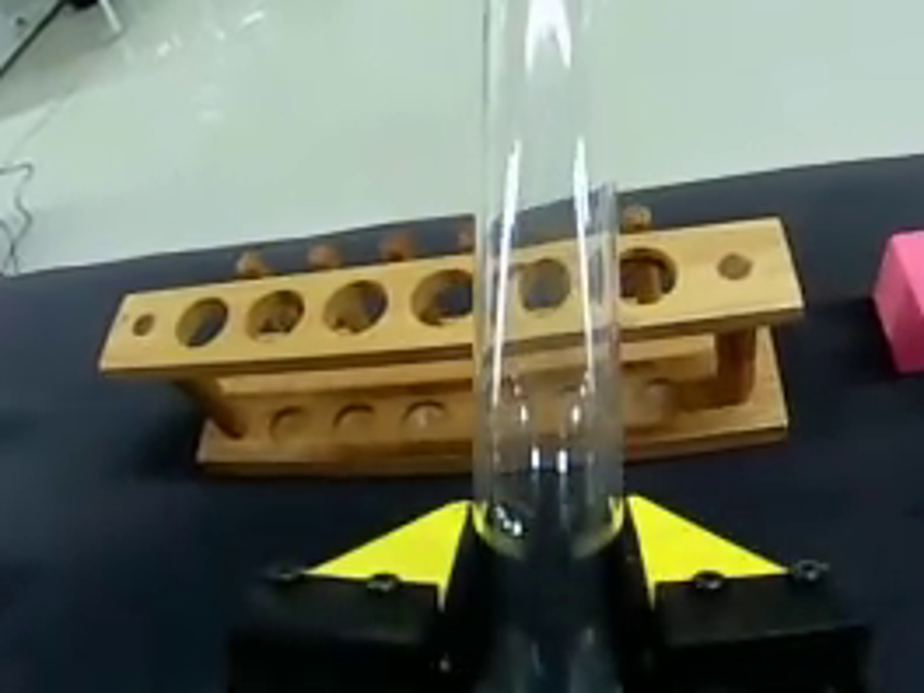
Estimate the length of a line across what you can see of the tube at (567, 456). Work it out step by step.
True size ~ 1.9 cm
Edges: (477, 456), (621, 456)
Apparent size = 621 - 477 = 144 px
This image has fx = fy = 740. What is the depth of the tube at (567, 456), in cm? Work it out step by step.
Depth = focal length * true size / apparent size = 740 * 1.9 / 144 = 9.8 cm
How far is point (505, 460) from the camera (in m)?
0.096
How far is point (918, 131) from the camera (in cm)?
159.7
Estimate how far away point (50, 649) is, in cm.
22.6
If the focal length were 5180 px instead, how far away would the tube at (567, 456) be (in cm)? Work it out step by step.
Depth = focal length * true size / apparent size = 5180 * 1.9 / 144 = 68.3 cm
